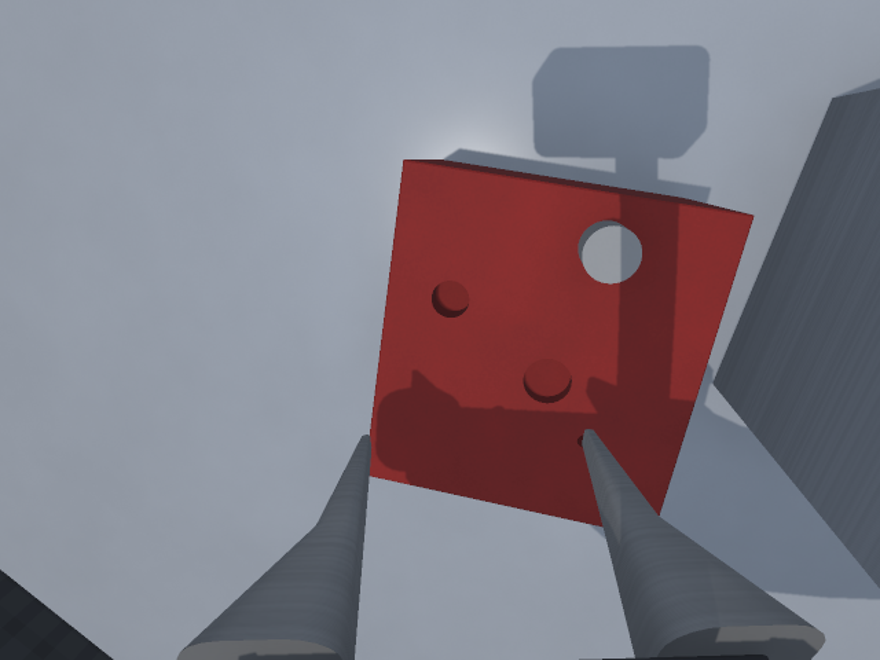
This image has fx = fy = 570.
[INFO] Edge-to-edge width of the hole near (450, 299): 12 mm
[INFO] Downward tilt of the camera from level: 71 degrees
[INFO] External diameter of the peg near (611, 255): 15 mm
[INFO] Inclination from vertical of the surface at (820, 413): 0 degrees
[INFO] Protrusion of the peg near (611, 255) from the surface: 13 mm
